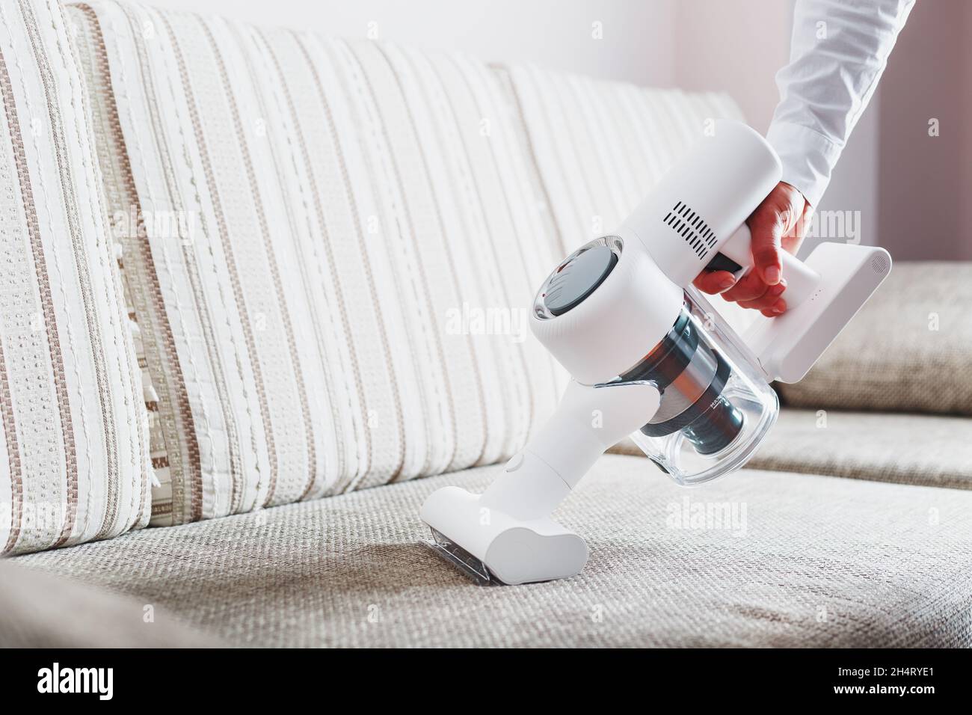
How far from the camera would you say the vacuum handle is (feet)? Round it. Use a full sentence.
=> From the lens, the vacuum handle is about 4 feet away.
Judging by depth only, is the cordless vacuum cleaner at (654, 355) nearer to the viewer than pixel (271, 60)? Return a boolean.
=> True
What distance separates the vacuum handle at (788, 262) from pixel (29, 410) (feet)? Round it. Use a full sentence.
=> Taking depth into account, the vacuum handle at (788, 262) and pixel (29, 410) are 2 feet apart.
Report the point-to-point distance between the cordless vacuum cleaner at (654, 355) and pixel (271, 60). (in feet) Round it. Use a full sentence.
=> In the real scene, the cordless vacuum cleaner at (654, 355) and pixel (271, 60) are separated by 2 feet, point to point.
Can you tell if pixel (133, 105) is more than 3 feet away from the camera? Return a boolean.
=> True
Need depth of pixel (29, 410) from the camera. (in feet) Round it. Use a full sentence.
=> From the viewpoint of this photo, pixel (29, 410) is 4 feet away.
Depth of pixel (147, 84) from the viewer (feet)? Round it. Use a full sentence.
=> The camera sees pixel (147, 84) at a depth of 5 feet.
